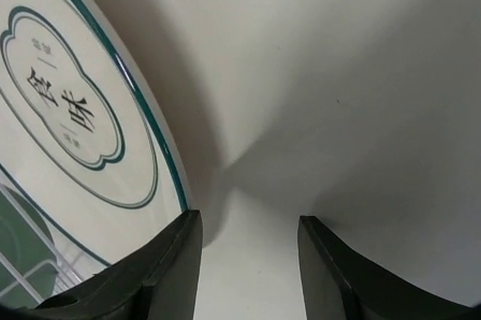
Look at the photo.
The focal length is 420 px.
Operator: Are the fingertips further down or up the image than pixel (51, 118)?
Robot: Down.
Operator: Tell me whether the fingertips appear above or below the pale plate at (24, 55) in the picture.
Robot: Below.
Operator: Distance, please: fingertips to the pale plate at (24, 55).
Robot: Roughly 135 millimetres.
